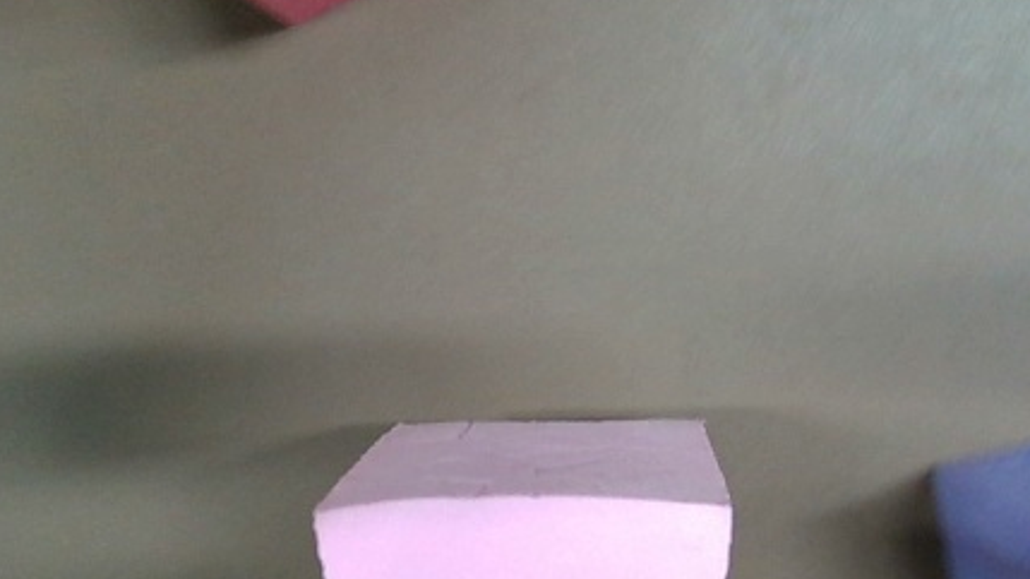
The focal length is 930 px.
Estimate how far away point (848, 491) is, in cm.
23.2
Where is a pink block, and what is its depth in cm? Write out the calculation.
Location: (512, 544)
Opposite edges: (320, 545), (728, 545)
Apparent size = 728 - 320 = 408 px
Physical size ≈ 5.8 cm
Depth = focal length · physical size / apparent size = 930 · 5.8 / 408 = 13.2 cm
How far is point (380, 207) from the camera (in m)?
0.223
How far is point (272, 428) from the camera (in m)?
0.228
